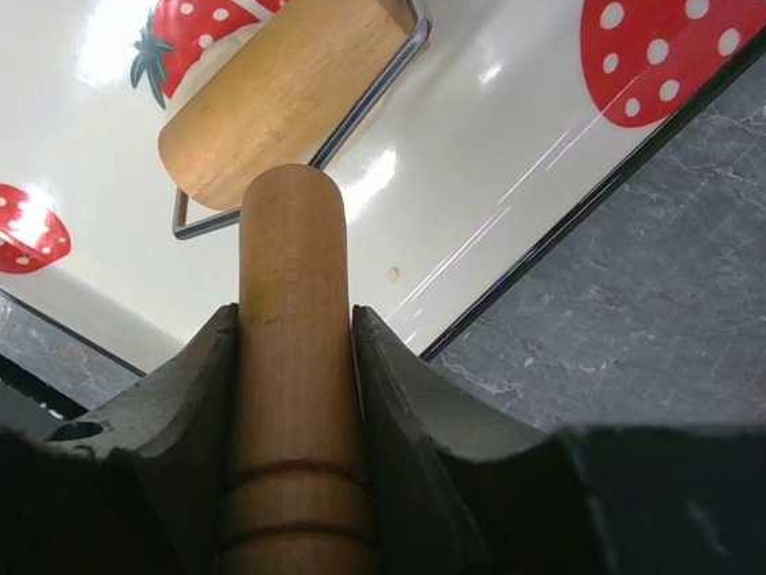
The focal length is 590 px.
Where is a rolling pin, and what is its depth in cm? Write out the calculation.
Pixel: (270, 105)
Edge pixels: (247, 43), (333, 129)
Size in the image = sqrt((333 - 247)**2 + (129 - 43)**2) = 122 px
True size ~ 3.9 cm
Depth = focal length * true size / size in the image = 590 * 3.9 / 122 = 18.9 cm
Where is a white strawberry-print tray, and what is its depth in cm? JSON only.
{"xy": [53, 22], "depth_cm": 23.1}
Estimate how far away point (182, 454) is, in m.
0.079
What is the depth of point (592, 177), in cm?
22.5
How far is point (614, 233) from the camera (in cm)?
23.8
